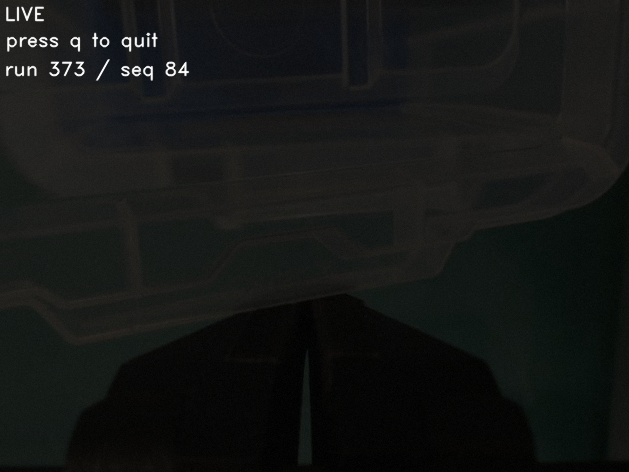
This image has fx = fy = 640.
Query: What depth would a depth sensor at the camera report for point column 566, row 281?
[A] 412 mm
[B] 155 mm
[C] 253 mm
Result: A
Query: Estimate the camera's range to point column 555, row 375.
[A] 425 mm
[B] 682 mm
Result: A
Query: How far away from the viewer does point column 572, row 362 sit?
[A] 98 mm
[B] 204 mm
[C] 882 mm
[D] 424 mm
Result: D
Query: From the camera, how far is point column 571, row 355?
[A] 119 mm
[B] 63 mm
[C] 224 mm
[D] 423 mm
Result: D
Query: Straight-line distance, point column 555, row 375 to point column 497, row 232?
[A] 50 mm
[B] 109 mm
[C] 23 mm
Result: B
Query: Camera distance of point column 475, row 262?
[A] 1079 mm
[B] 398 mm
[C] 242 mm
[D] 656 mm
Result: B
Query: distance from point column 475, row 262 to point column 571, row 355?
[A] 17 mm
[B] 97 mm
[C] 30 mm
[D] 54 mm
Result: B
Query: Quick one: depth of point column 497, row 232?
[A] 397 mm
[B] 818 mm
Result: A
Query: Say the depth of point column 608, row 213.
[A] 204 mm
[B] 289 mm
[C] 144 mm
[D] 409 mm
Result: D
